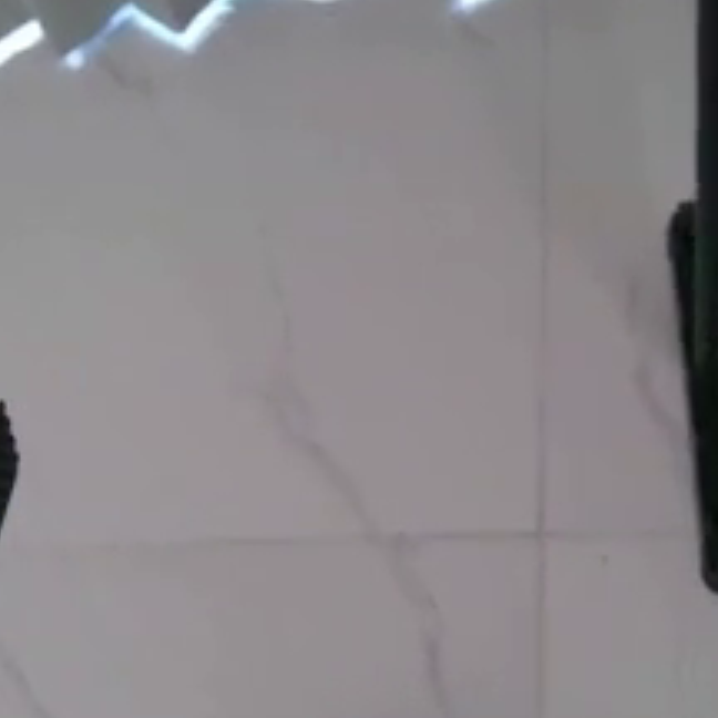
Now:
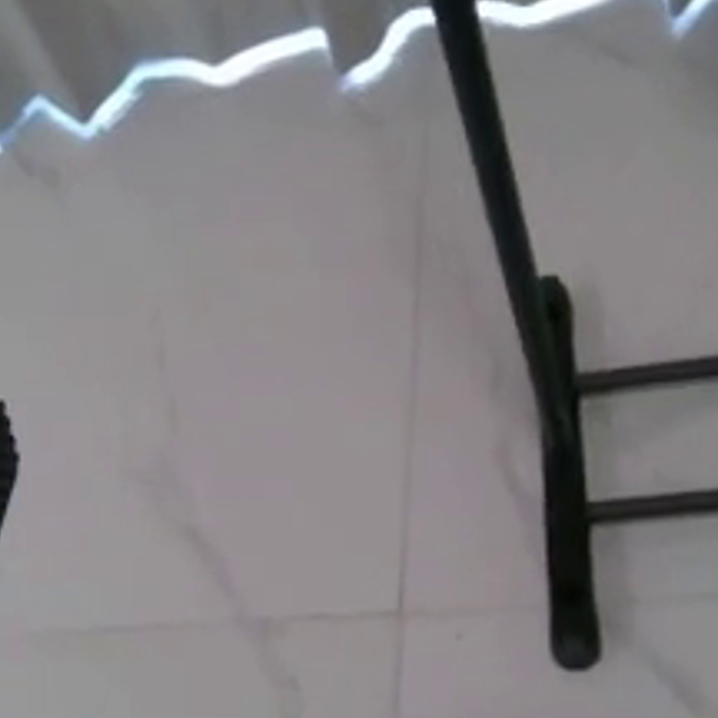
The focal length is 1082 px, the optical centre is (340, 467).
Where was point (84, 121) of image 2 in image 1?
[179, 31]
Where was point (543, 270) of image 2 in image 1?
[682, 197]
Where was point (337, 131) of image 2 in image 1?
[448, 51]
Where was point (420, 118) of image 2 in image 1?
[539, 40]
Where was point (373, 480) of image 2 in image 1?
[506, 402]
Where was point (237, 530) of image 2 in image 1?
[363, 448]
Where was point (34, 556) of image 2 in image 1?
[148, 469]
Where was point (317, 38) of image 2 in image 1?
out of view
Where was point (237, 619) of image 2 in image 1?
[368, 537]
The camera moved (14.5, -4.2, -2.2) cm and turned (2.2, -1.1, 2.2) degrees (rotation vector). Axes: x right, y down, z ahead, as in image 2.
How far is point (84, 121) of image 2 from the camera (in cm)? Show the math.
In image 1: (179, 31)
Lens distortion: small
Without the rotation = (179, 31) rotated by (-2.2, 1.1, -2.2) degrees = (187, 86)
Shift in x = 187 − 84 = 103 px
Pixels from centre = 187 − 340 = -153 px
Depth = (focal length × move right − pixels from centre × move ahead) / shift = (1082 × 14.5 − (-153) × (-2.2)) / 103 = (15689 − 336.6) / 103 = 15352.4 / 103 = 149.1 cm
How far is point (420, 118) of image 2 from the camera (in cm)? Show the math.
In image 1: (539, 40)
Lens distortion: small
Without the rotation = (539, 40) rotated by (-2.2, 1.1, -2.2) degrees = (542, 78)
Shift in x = 542 − 420 = 122 px
Pixels from centre = 542 − 340 = 202 px
Depth = (focal length × move right − pixels from centre × move ahead) / shift = (1082 × 14.5 − 202 × (-2.2)) / 122 = (15689 − (-444.4)) / 122 = 16133.4 / 122 = 132.2 cm
